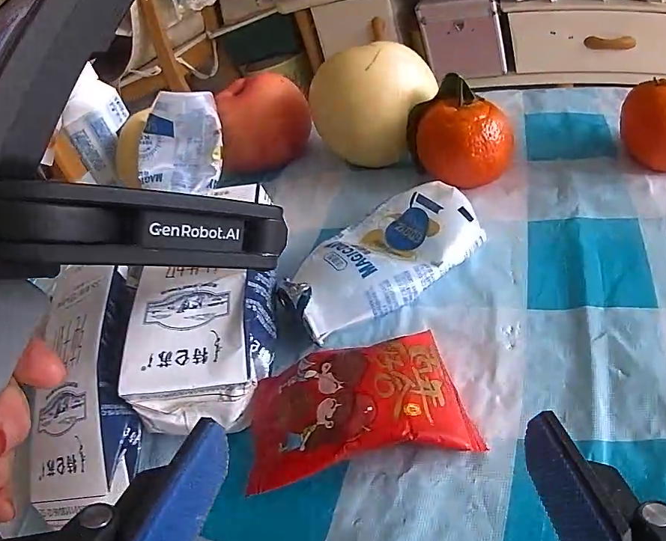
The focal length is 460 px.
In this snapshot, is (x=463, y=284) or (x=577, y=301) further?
(x=463, y=284)

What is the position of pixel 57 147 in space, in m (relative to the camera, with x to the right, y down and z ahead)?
(-0.891, -0.404, 1.250)

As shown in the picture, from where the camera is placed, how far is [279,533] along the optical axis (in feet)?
0.447

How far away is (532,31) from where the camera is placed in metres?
1.012

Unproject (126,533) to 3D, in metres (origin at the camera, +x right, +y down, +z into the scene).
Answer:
(-0.036, 0.044, 0.063)

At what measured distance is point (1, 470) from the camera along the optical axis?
0.111 meters

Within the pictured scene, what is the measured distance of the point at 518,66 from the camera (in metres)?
1.093

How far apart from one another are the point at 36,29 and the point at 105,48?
2.4 centimetres

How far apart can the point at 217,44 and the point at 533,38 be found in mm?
1033

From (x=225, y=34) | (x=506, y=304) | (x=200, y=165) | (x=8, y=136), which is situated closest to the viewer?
(x=8, y=136)

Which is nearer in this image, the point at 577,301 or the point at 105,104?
the point at 577,301

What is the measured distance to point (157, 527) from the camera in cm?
6.7

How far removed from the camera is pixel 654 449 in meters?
0.111

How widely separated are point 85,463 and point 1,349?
0.070 m

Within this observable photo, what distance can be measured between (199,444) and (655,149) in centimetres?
24.2

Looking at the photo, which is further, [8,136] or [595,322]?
[595,322]

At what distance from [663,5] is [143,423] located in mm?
1370

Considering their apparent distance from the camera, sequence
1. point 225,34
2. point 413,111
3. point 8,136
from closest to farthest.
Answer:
1. point 8,136
2. point 413,111
3. point 225,34

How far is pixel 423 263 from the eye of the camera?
0.616ft

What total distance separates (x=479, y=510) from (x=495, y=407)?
0.123 feet

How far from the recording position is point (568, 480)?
0.245ft

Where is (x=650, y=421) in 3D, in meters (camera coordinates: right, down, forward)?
(0.103, 0.048, 0.118)

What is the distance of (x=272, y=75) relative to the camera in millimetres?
303
